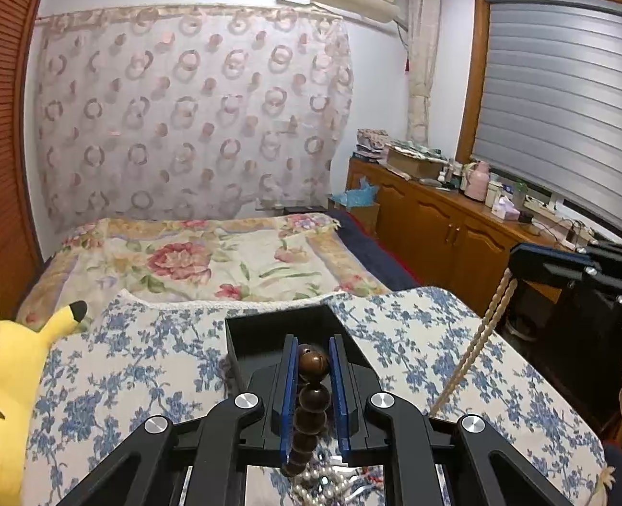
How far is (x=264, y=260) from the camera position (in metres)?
1.131

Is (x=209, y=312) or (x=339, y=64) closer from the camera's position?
(x=209, y=312)

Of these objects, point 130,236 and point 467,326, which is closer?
point 467,326

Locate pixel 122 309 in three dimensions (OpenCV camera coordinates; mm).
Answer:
(-493, 141, 645)

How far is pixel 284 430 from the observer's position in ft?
0.228

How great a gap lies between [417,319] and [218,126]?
72.87 inches

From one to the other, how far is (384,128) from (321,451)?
8.219 feet

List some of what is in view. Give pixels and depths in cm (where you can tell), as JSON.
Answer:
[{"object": "brown wooden bead bracelet", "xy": [312, 390]}, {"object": "open black box", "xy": [267, 328], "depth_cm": 34.1}, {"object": "bed", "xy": [219, 260], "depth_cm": 108.4}, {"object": "strand", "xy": [478, 347]}, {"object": "blue floral cloth", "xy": [123, 376], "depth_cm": 27.3}, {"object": "wooden cabinet", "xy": [449, 236], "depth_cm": 150.6}]

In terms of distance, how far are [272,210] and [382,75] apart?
1457mm

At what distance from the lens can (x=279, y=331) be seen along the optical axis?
349 mm

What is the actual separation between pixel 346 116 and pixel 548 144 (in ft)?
4.846

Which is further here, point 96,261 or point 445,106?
point 445,106

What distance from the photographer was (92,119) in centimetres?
138.0

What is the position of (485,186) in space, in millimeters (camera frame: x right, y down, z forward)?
(1028, -407, 1499)

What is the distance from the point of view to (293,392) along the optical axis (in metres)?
0.088

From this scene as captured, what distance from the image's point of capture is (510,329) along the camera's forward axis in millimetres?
1328

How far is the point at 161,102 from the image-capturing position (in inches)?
61.58

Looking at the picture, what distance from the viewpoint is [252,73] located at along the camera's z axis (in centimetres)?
172.0
